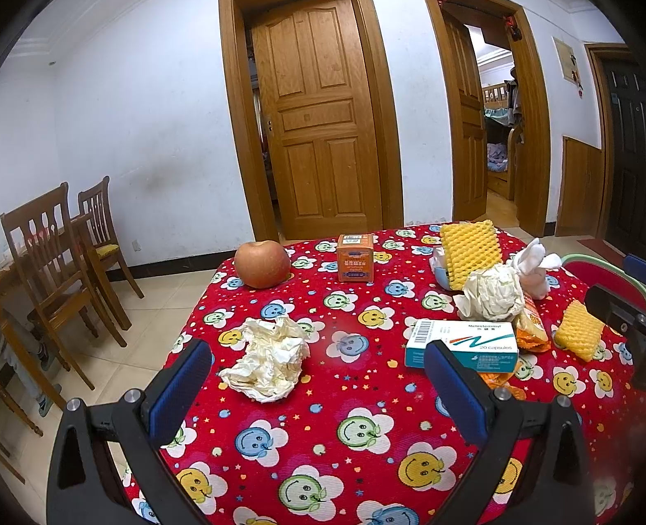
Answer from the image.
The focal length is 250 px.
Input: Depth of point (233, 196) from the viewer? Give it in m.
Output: 1.535 m
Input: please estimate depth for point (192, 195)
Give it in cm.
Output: 152.8 cm
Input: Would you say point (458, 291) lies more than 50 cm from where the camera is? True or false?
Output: False
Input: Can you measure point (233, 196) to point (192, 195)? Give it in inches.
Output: 12.3 in
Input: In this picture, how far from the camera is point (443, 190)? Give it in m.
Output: 1.460 m
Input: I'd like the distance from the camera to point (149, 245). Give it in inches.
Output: 67.1 in
